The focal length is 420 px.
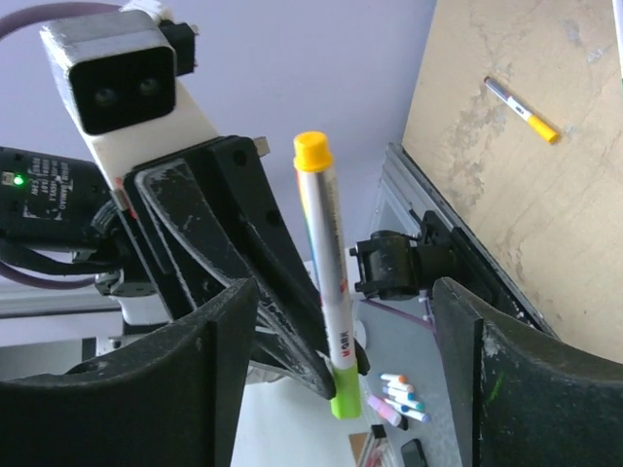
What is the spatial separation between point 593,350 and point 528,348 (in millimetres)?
380

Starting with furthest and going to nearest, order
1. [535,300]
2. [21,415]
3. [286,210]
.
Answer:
[286,210] > [535,300] > [21,415]

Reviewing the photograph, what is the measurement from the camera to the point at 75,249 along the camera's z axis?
26.0cm

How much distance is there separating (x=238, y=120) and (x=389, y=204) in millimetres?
316

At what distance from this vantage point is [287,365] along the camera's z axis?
0.195m

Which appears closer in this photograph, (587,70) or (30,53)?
(587,70)

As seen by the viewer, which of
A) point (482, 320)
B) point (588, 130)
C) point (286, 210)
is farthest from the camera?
point (286, 210)

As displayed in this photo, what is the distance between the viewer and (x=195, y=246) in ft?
0.612

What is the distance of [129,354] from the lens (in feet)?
0.274

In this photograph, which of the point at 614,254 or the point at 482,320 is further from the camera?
the point at 614,254

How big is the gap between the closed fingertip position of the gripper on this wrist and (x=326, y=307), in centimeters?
1.1

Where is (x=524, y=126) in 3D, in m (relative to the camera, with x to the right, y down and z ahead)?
(0.237, -0.119, 0.449)

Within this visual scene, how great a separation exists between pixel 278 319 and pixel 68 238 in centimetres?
14.7

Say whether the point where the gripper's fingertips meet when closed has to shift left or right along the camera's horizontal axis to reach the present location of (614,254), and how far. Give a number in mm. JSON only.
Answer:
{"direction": "right", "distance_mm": 255}

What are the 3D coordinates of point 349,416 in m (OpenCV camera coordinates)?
(0.017, 0.082, 0.185)

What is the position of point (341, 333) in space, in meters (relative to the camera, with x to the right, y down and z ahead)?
(0.011, 0.037, 0.157)

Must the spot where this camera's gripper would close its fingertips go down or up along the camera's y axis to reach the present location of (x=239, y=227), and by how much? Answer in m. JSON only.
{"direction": "up", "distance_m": 0.021}

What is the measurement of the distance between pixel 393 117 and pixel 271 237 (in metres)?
0.616

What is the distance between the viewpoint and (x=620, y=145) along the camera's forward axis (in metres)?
0.336

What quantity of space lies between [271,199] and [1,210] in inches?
5.67

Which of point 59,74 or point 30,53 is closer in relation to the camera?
point 59,74

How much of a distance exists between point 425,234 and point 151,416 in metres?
0.604

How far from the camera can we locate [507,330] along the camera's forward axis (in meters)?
0.090

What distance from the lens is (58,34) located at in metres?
0.167

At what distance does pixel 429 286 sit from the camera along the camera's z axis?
56.0 centimetres

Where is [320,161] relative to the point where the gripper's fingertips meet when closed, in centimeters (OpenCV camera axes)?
(-0.9, -3.7, -3.5)

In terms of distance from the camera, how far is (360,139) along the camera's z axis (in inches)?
30.20
